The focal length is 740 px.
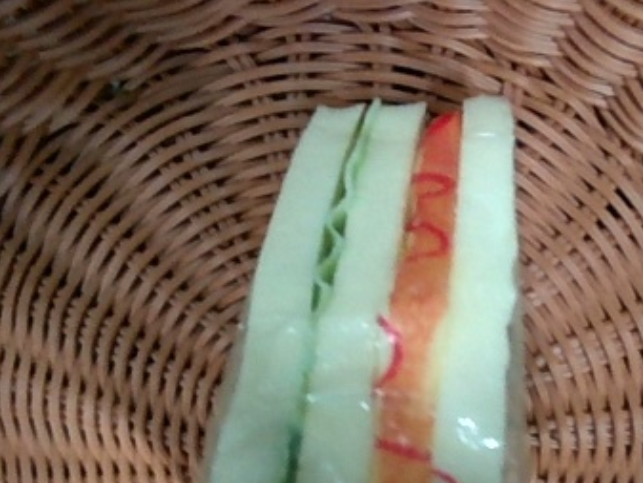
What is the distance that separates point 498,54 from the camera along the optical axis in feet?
0.58

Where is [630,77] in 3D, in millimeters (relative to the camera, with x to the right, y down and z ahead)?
(70, -37, 161)

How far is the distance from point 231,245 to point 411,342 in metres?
0.09

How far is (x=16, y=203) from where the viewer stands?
20.5 centimetres

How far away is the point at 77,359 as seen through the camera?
0.694ft

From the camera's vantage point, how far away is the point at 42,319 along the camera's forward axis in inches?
8.28

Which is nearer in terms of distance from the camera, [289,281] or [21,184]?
[289,281]

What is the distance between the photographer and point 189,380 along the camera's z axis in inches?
8.17

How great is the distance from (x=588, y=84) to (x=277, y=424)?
110 mm

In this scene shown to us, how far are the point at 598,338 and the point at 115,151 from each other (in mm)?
134

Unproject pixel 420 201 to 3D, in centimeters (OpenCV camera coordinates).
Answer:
(2.0, -0.8, 14.6)

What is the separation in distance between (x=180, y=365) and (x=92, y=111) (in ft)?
0.23

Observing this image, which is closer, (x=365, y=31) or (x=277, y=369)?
(x=277, y=369)

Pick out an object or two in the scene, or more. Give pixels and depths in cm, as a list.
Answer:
- basket (39, 167): 20.2 cm
- sandwich (382, 417): 11.9 cm

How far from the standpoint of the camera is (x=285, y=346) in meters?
0.13

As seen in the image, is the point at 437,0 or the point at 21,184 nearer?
the point at 437,0

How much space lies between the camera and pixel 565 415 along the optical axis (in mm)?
193

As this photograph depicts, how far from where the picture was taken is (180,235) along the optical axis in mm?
201
